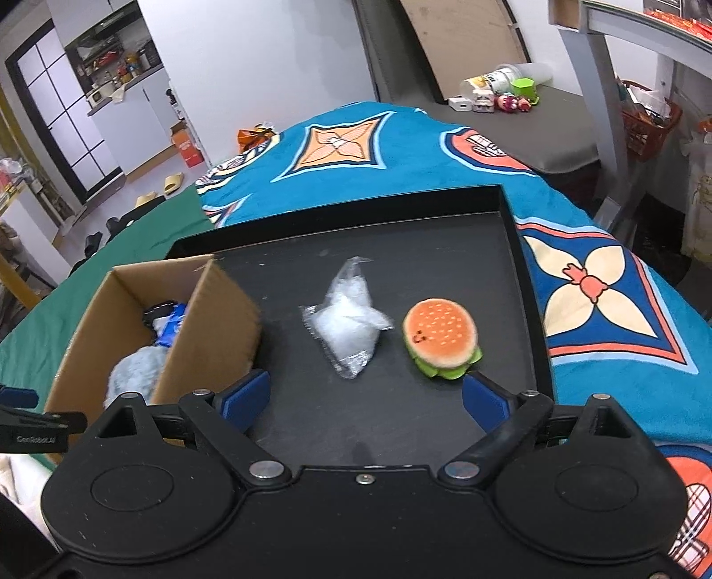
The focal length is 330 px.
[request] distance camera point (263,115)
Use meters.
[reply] It's roughly 1.380 m from the lens.
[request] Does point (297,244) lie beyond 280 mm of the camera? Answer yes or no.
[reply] Yes.
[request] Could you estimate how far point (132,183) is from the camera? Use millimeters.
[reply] Roughly 2147 mm from the viewpoint.
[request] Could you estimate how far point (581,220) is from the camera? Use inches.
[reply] It's roughly 11.3 in from the lens.
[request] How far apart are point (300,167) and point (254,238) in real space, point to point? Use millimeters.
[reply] roughly 182 mm
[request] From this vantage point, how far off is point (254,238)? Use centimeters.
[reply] 37.4 cm from the camera.
